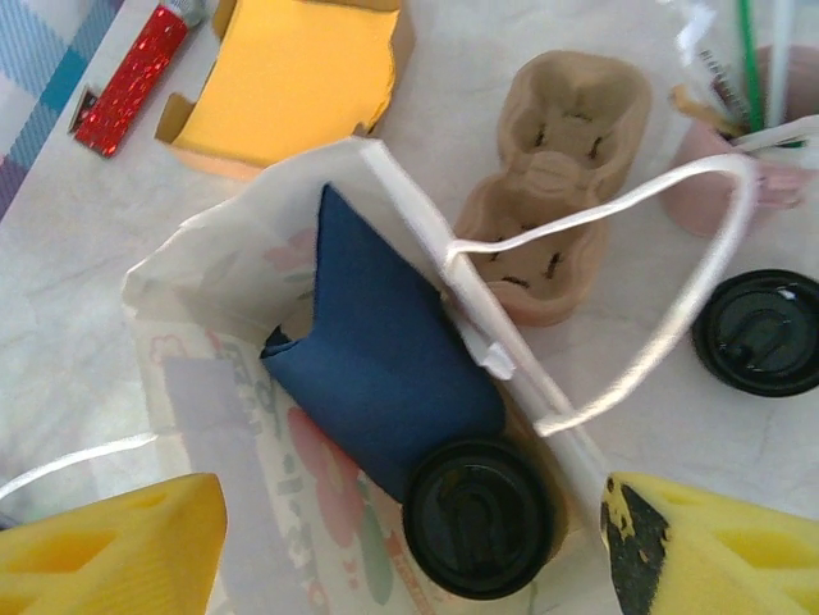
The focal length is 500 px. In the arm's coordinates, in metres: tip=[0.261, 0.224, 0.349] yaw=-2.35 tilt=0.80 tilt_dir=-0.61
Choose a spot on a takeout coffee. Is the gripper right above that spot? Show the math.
Takeout coffee: at (480, 516)
Where the gripper would land: (476, 485)
Error right in the picture: about 0.001 m
Error up in the picture: about -0.017 m
Picture right, in the arm's axes = (cos(yaw), sin(yaw)) = (cos(-2.35), sin(-2.35)) = (-0.703, -0.711)
Picture up, in the arm's axes = (-sin(yaw), cos(yaw)) = (0.711, -0.703)
Move = error right * picture right + error up * picture up = 0.001 * (-0.703, -0.711) + (-0.017) * (0.711, -0.703) = (-0.013, 0.011) m
New position = tip + move = (0.261, 0.224) + (-0.013, 0.011) = (0.248, 0.235) m
Distance to move = sqrt((-0.013)^2 + 0.011^2) = 0.017 m
Lined up (within 0.02 m)? 0.017 < 0.02, so yes
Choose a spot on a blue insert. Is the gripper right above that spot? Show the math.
Blue insert: at (384, 359)
Where the gripper would land: (476, 485)
Error right in the picture: about -0.039 m
Error up in the picture: about 0.060 m
Picture right, in the arm's axes = (cos(yaw), sin(yaw)) = (cos(-2.35), sin(-2.35)) = (-0.703, -0.711)
Picture up, in the arm's axes = (-sin(yaw), cos(yaw)) = (0.711, -0.703)
Move = error right * picture right + error up * picture up = -0.039 * (-0.703, -0.711) + 0.060 * (0.711, -0.703) = (0.070, -0.014) m
New position = tip + move = (0.261, 0.224) + (0.070, -0.014) = (0.331, 0.210) m
Distance to move = sqrt(0.070^2 + (-0.014)^2) = 0.071 m
Lined up (within 0.02 m)? 0.071 >= 0.02, so no
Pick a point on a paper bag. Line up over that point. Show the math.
Paper bag: at (205, 372)
Where the gripper would land: (476, 485)
Error right in the picture: about -0.113 m
Error up in the picture: about 0.050 m
Picture right, in the arm's axes = (cos(yaw), sin(yaw)) = (cos(-2.35), sin(-2.35)) = (-0.703, -0.711)
Picture up, in the arm's axes = (-sin(yaw), cos(yaw)) = (0.711, -0.703)
Move = error right * picture right + error up * picture up = -0.113 * (-0.703, -0.711) + 0.050 * (0.711, -0.703) = (0.115, 0.045) m
New position = tip + move = (0.261, 0.224) + (0.115, 0.045) = (0.376, 0.269) m
Distance to move = sqrt(0.115^2 + 0.045^2) = 0.123 m
Lined up already (within 0.02 m)? 0.123 >= 0.02, so no
